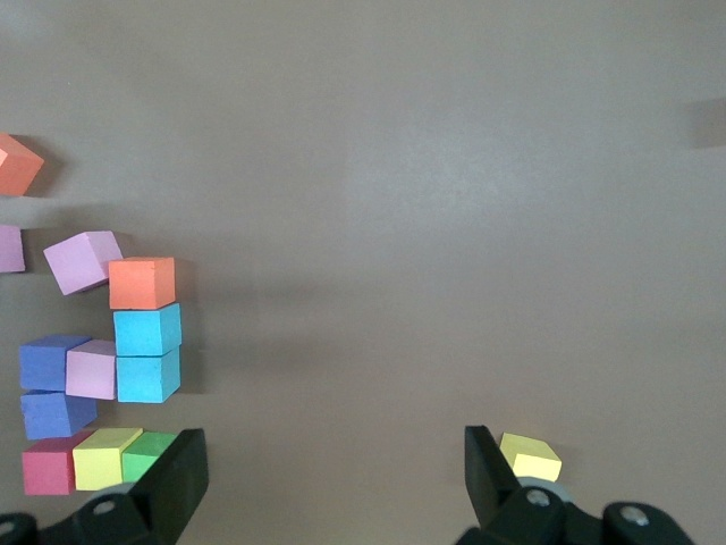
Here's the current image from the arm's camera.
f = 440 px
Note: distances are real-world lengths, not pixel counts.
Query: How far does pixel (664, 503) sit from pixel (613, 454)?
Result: Roughly 0.110 meters.
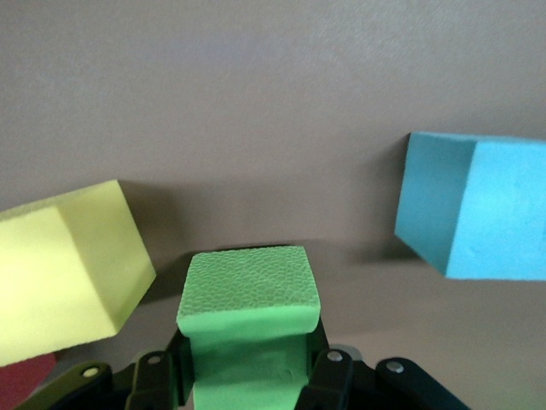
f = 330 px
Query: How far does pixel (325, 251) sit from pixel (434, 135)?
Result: Roughly 0.089 meters.
